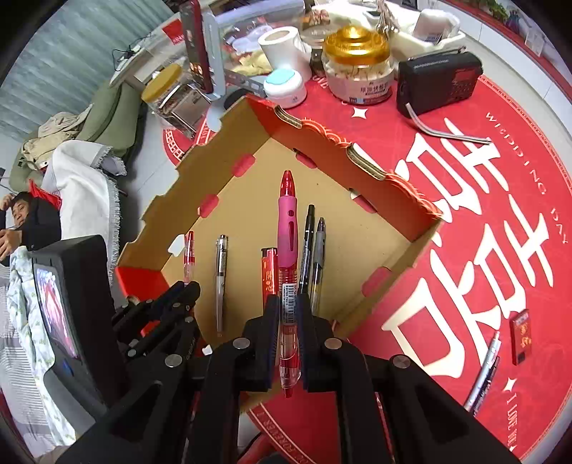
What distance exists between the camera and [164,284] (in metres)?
0.30

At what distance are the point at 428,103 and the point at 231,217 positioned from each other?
1.055 ft

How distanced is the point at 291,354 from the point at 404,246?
0.556 feet

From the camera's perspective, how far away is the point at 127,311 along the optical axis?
0.16 meters

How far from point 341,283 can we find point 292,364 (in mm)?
128

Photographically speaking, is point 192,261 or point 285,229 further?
point 192,261

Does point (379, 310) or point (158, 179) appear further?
point (158, 179)

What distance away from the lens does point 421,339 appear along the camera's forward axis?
19.3 centimetres

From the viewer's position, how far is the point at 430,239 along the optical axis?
0.13 m

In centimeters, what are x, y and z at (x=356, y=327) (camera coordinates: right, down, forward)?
(4.7, 5.8, 14.0)

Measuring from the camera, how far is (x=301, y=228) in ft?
0.84

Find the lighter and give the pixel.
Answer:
(269, 271)

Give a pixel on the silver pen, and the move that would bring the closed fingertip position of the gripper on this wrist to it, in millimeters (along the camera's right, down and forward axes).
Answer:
(222, 271), offset (-85, -1, 141)

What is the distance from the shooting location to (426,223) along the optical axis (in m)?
0.15

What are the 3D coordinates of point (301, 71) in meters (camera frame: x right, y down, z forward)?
(0.021, -0.281, 0.278)

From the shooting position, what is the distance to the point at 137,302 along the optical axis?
0.23 metres

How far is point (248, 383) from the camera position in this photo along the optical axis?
65 mm

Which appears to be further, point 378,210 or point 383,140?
point 383,140

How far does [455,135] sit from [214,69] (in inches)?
13.46

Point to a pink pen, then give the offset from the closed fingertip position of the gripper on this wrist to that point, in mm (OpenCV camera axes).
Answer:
(287,250), offset (-2, -33, -7)
